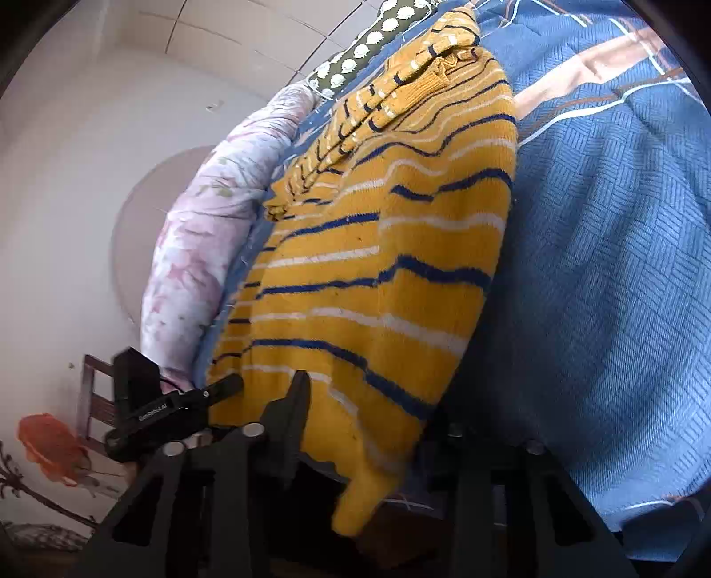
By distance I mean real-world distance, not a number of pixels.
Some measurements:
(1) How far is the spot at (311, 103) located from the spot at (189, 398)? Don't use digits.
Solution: One hundred nineteen centimetres
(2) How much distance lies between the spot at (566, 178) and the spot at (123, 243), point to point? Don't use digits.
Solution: One hundred sixty-eight centimetres
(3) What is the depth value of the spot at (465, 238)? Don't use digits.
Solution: Nine centimetres
